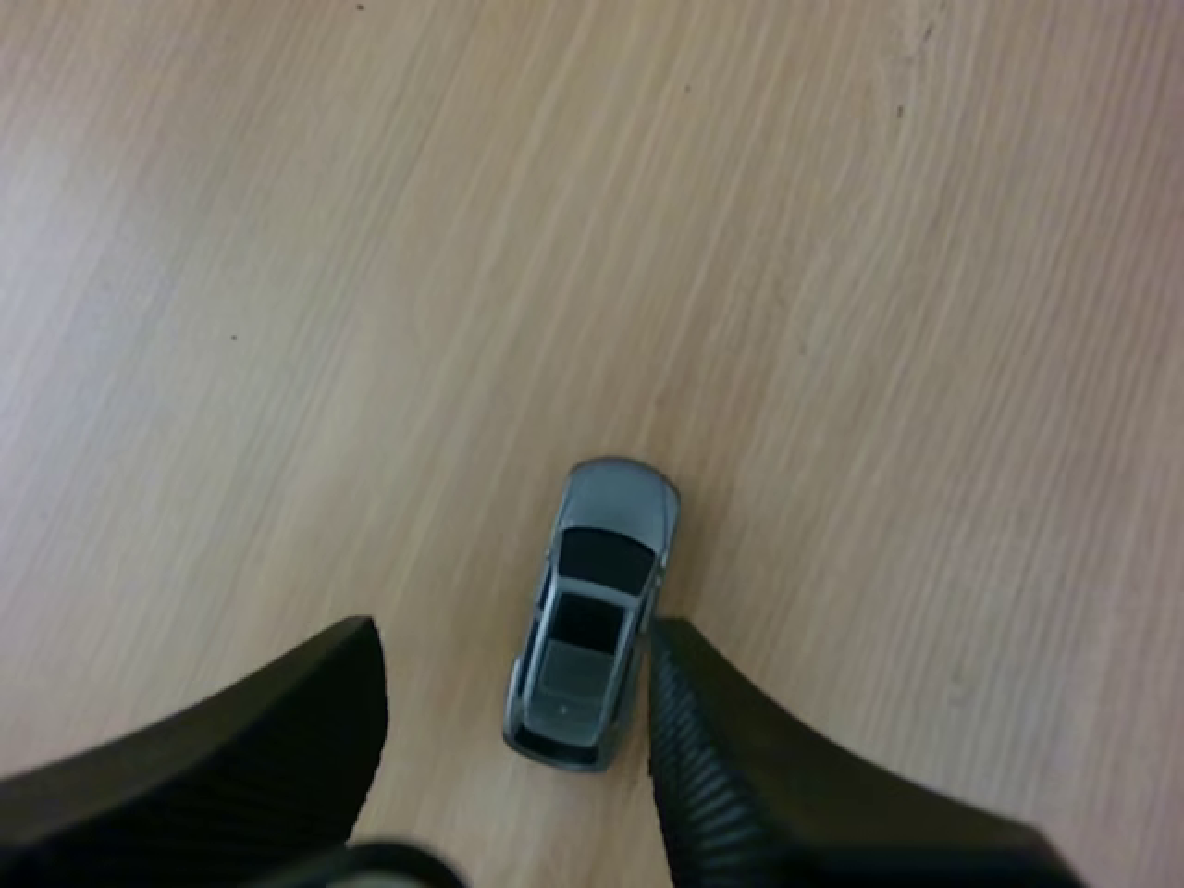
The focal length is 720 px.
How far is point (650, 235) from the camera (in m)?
0.180
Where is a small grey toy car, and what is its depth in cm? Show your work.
Location: (592, 611)
Edge pixels: (553, 764), (629, 461)
Size in the image = √((629 − 553)² + (764 − 461)²) = 312 px
Real size ≈ 6.5 cm
Depth = focal length × real size / size in the image = 720 × 6.5 / 312 = 15.0 cm
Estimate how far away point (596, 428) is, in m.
0.175
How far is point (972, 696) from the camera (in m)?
0.157
